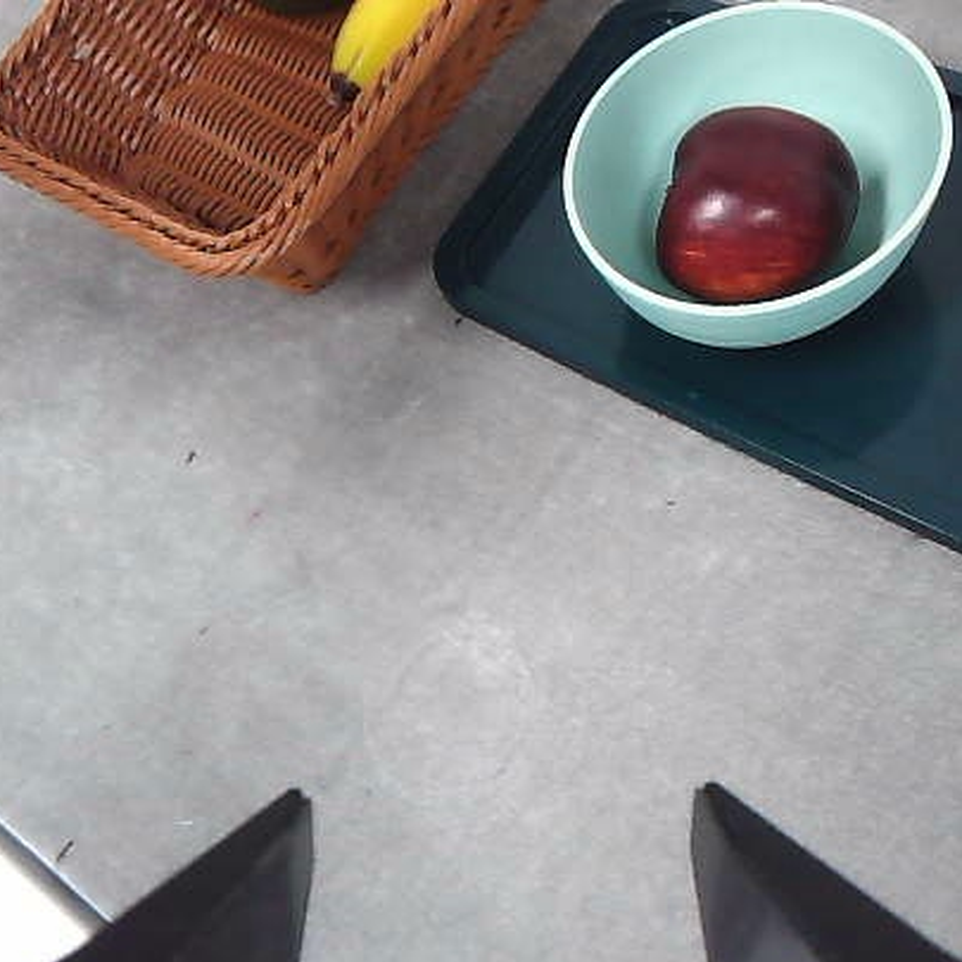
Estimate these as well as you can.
Is more or less of the dark maroon plum found on the photo's right half than on its left half?
Answer: more
If this photo were mirrored horizontally, on which side of the dark maroon plum would the gripper appear, left or right?
Answer: right
